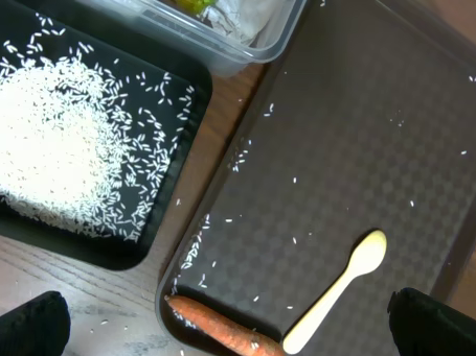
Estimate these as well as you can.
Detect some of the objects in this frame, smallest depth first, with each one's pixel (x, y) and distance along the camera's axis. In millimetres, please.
1. clear plastic container: [224, 56], 259 mm
2. yellow spoon: [369, 254], 362 mm

